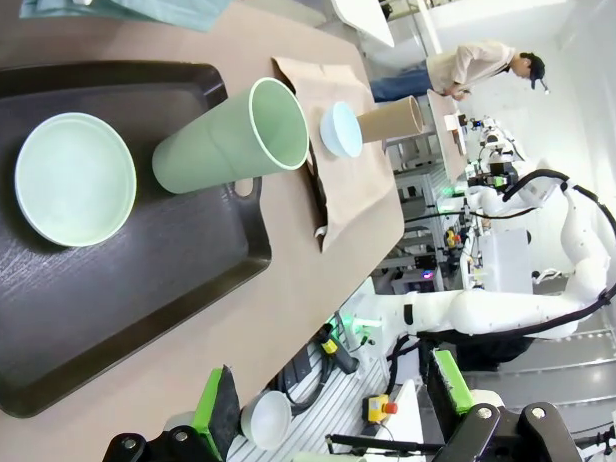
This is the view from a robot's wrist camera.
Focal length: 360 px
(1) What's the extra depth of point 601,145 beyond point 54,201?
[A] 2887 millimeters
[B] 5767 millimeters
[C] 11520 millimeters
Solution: A
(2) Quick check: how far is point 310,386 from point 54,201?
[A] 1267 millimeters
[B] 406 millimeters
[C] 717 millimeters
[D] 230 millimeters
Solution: C
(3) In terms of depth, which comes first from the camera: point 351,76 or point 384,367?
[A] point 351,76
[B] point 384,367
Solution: A
